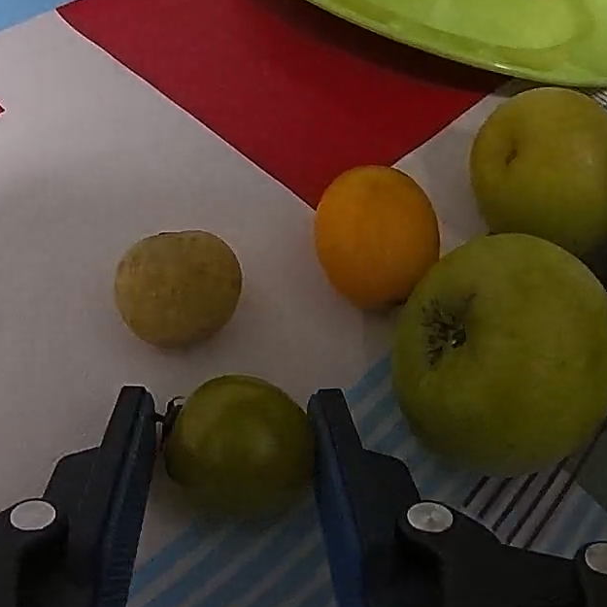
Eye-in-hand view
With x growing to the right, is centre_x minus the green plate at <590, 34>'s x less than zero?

yes

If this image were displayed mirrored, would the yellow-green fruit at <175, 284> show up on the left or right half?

right

